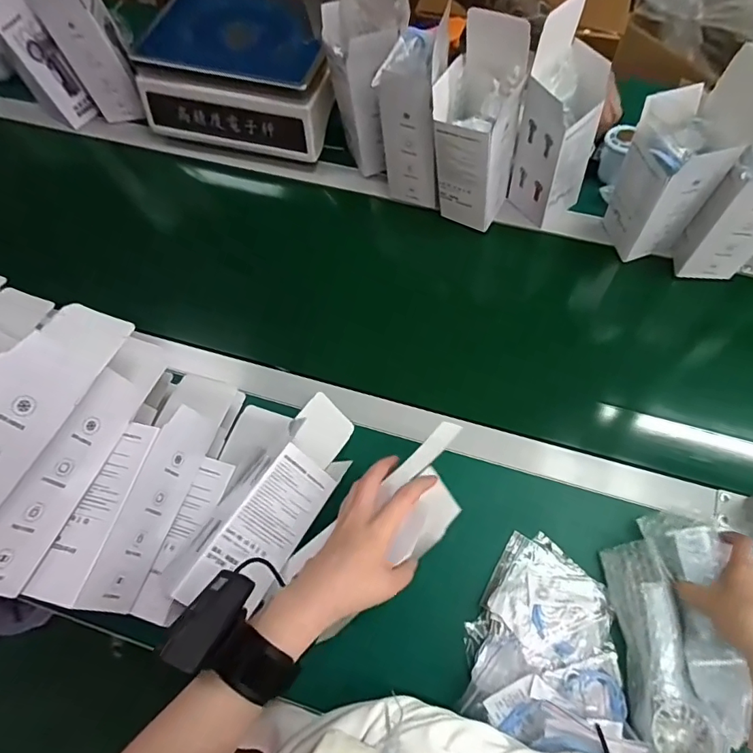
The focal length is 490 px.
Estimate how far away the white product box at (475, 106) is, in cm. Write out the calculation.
Edge pixels: (491, 12), (456, 223)
Actual span ≈ 26.4 cm
Span in the image = √((491 − 456)² + (223 − 12)²) = 214 px
Distance = focal length × actual span / span in the image = 490 × 26.4 / 214 = 60.4 cm
